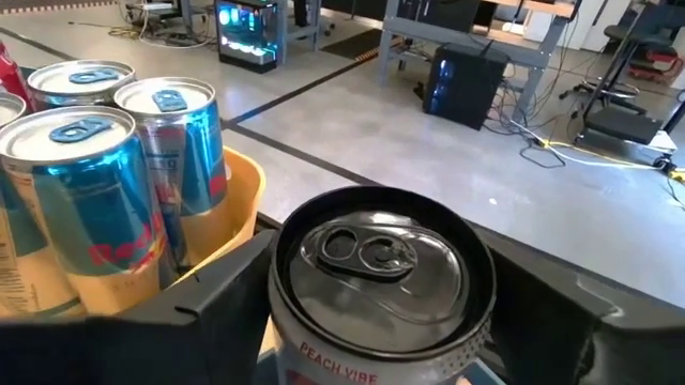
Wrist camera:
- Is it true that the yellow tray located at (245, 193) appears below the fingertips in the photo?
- No
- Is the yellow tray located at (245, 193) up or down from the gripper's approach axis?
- Down
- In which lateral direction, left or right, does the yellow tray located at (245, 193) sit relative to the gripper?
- Left
